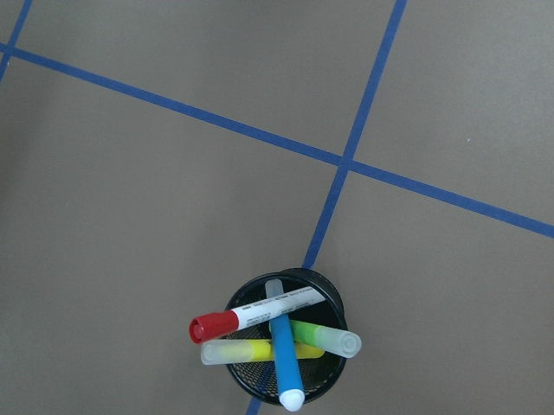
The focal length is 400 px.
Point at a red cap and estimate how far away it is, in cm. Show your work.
Position in the image: (210, 326)
Opposite edges: (190, 332), (237, 317)
Size in the image = √((237 − 190)² + (332 − 317)²) = 49 px
Real size ≈ 2.8 cm
Distance = focal length × real size ÷ size in the image = 400 × 2.8 ÷ 49 = 22.9 cm
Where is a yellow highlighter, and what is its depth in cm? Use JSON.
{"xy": [216, 352], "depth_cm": 23.8}
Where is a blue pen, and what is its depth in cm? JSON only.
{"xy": [289, 380], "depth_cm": 22.2}
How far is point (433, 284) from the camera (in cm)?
33.5
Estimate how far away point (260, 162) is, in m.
0.364
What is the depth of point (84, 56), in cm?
39.9
